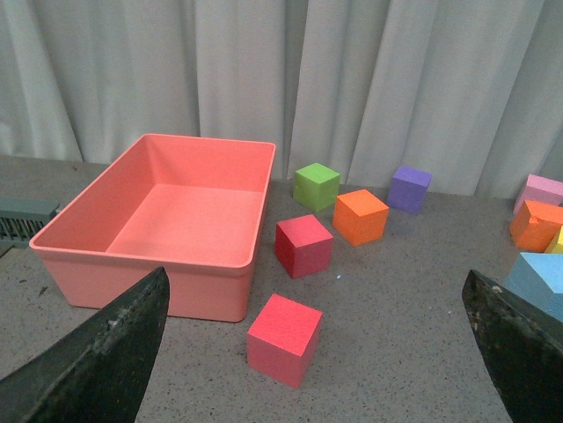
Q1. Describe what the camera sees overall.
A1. A large open pinkish-orange bin sits on a speckled grey surface, with a number of coloured blocks spread around it. Grey curtains hang across the back, and dark gripper parts reach in from the left and right edges.

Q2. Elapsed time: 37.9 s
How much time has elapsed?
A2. 37.9 s

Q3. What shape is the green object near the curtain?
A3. A cube

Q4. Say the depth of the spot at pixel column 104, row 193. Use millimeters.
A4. 502

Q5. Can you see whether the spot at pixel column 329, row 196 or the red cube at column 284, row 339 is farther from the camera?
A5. spot at pixel column 329, row 196

